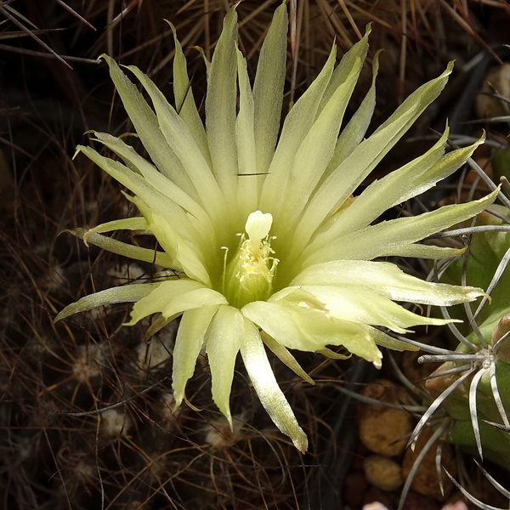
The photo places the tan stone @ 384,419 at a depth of 6 inches.
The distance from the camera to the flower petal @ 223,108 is 5 inches.
